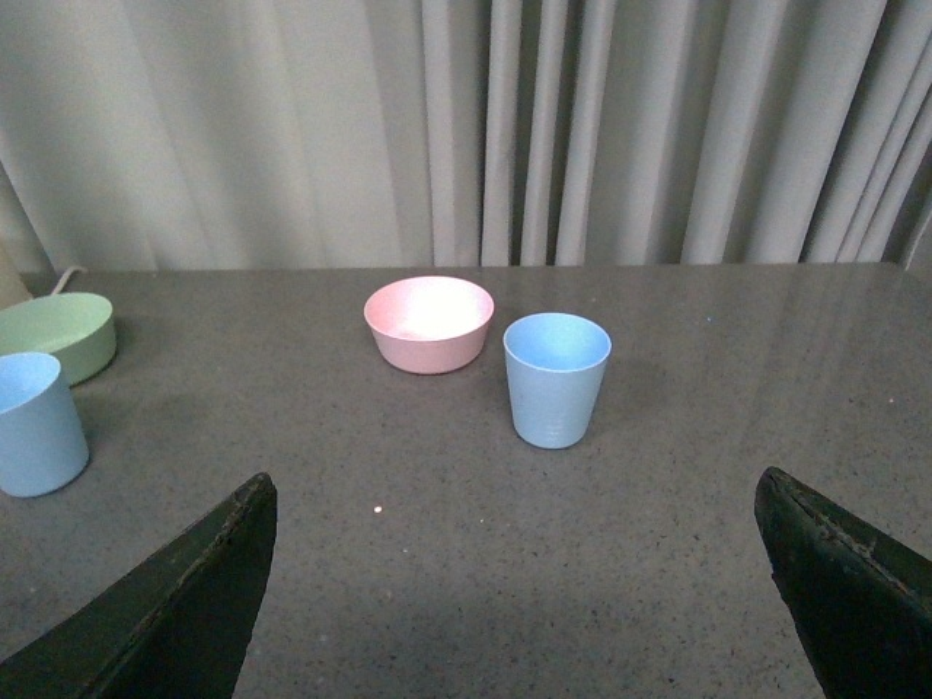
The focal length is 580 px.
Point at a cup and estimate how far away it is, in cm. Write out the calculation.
Pixel: (558, 353)
Opposite edges: (557, 313), (557, 447)
Apparent size = 447 - 313 = 134 px
Physical size ≈ 10.3 cm
Distance = focal length * physical size / apparent size = 580 * 10.3 / 134 = 44.6 cm
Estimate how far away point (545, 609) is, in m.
0.325
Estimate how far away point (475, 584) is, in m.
0.339
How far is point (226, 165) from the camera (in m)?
0.647
